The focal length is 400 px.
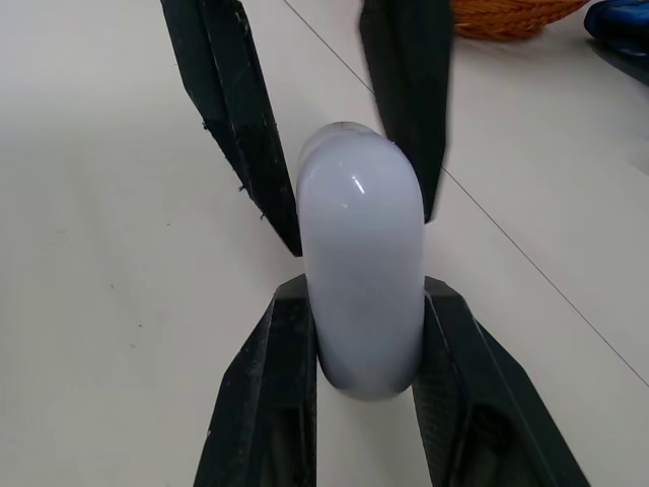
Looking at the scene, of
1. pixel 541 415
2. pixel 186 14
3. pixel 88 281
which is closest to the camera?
pixel 541 415

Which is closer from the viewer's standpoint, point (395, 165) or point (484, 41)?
point (395, 165)

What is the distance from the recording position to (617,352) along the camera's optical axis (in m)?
0.211

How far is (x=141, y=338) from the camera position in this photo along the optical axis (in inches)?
7.03

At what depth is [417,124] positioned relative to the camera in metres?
0.095

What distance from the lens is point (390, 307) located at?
6.9 centimetres

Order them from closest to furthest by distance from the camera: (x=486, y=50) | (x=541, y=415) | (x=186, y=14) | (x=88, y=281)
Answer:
(x=541, y=415) → (x=186, y=14) → (x=88, y=281) → (x=486, y=50)

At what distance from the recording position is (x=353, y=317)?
2.72 inches

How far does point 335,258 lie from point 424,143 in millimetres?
46

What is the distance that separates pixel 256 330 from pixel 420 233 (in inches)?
1.34

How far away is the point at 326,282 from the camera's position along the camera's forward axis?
0.227 ft

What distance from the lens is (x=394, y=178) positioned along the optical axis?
0.224 ft

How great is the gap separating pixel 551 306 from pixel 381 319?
19.6cm

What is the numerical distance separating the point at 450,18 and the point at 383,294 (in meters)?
0.066

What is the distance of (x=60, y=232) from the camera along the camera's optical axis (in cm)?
20.6

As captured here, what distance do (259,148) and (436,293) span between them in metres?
0.048

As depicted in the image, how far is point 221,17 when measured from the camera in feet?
0.272

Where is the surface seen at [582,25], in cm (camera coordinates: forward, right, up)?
(47.0, 31.1, 26.6)

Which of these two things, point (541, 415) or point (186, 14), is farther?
point (186, 14)

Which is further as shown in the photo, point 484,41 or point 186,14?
point 484,41

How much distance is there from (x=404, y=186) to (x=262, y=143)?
1.38 inches

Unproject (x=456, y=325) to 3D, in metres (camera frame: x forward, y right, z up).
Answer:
(0.068, 0.023, -0.014)

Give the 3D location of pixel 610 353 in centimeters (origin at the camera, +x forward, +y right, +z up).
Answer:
(21.0, 15.4, -5.9)
